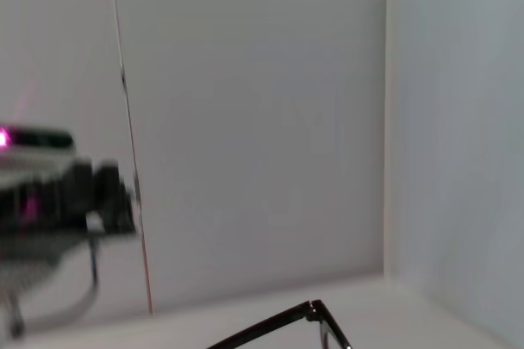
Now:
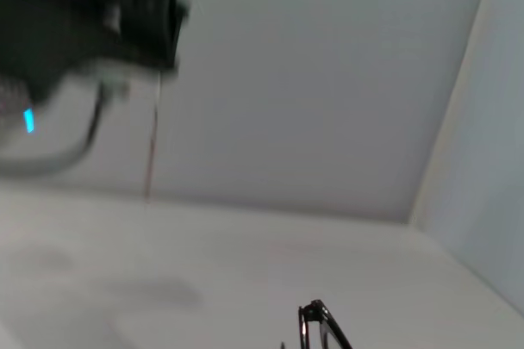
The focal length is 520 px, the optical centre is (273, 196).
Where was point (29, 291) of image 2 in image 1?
out of view
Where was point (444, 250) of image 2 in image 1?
[416, 291]
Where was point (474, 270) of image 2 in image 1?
[443, 302]
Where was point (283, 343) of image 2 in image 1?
out of view
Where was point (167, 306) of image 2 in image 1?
out of view
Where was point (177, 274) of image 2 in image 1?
out of view
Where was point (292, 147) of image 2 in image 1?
[264, 238]
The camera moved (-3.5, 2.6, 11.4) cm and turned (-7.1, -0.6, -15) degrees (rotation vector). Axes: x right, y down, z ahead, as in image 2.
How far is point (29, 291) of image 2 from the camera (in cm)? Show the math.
In image 1: out of view, so can't triangulate
Depth by eye: about 43.7 cm
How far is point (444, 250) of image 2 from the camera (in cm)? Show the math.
In image 1: (416, 291)
Lens distortion: small
Corrected for the turn = (416, 291) rotated by (7.1, 0.6, 15) degrees = (398, 260)
Parallax in x = 398 - 444 = -46 px
Pixels from centre = 398 - 273 = 125 px
Depth = (focal length * move right - pixels from centre * move ahead) / parallax = (520 * (-3.5) - 125 * 11.4) / (-46) = (-1820 - 1425) / (-46) = -3245 / (-46) = 70.5 cm
